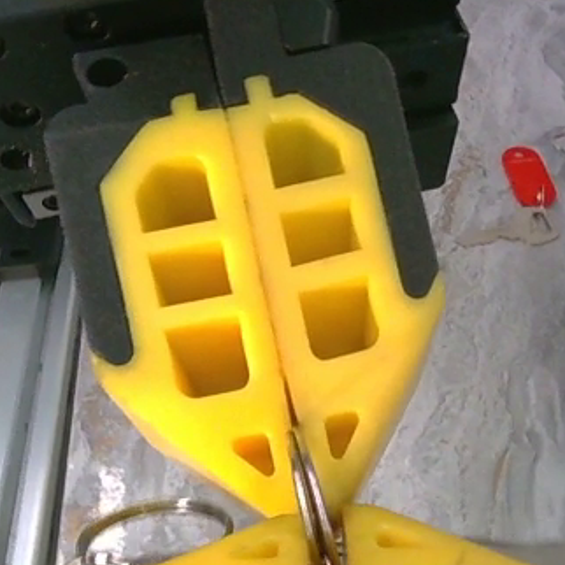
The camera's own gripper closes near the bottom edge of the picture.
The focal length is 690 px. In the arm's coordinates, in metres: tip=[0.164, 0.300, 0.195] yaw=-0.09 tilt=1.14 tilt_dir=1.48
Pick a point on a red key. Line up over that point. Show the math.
Red key: pixel (529, 178)
Spot straight below the gripper: below the image
Offset right in the image: about 0.114 m
Offset up in the image: about 0.255 m
Image right, in the arm's axes = (cos(yaw), sin(yaw)) = (cos(-0.09), sin(-0.09)) = (0.996, -0.090)
Image up, in the arm's axes = (-sin(yaw), cos(yaw)) = (0.090, 0.996)
Move = offset right * image right + offset up * image up = 0.114 * (0.996, -0.090) + 0.255 * (0.090, 0.996) = (0.136, 0.244) m
Goal = tip + move = (0.164, 0.300) + (0.136, 0.244) = (0.300, 0.544) m
Length of the move = sqrt(0.136^2 + 0.244^2) = 0.279 m
Lined up to begin with (within 0.02 m)? 0.279 >= 0.02, so no
